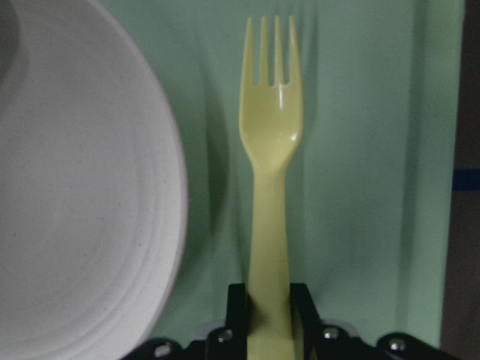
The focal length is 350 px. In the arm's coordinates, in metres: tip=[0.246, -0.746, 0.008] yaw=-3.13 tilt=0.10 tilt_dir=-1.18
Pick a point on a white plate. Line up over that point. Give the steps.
White plate: at (94, 189)
Going straight down, the gripper lands at: (267, 306)
Error right in the image ≈ -0.076 m
Error up in the image ≈ 0.056 m
Image right, in the arm's axes = (cos(yaw), sin(yaw)) = (cos(-3.13), sin(-3.13)) = (-1.000, -0.012)
Image up, in the arm's axes = (-sin(yaw), cos(yaw)) = (0.012, -1.000)
Move = error right * image right + error up * image up = -0.076 * (-1.000, -0.012) + 0.056 * (0.012, -1.000) = (0.077, -0.055) m
Goal = tip + move = (0.246, -0.746) + (0.077, -0.055) = (0.323, -0.801) m
Distance to move = sqrt(0.077^2 + (-0.055)^2) = 0.095 m
Lined up before the move (within 0.02 m)? 0.095 >= 0.02, so no
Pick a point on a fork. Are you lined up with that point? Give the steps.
Fork: at (271, 108)
Going straight down, the gripper lands at: (267, 306)
Error right in the image ≈ 0.003 m
Error up in the image ≈ 0.089 m
Image right, in the arm's axes = (cos(yaw), sin(yaw)) = (cos(-3.13), sin(-3.13)) = (-1.000, -0.012)
Image up, in the arm's axes = (-sin(yaw), cos(yaw)) = (0.012, -1.000)
Move = error right * image right + error up * image up = 0.003 * (-1.000, -0.012) + 0.089 * (0.012, -1.000) = (-0.002, -0.089) m
Goal = tip + move = (0.246, -0.746) + (-0.002, -0.089) = (0.244, -0.835) m
Distance to move = sqrt((-0.002)^2 + (-0.089)^2) = 0.089 m
Lined up (within 0.02 m)? 0.089 >= 0.02, so no
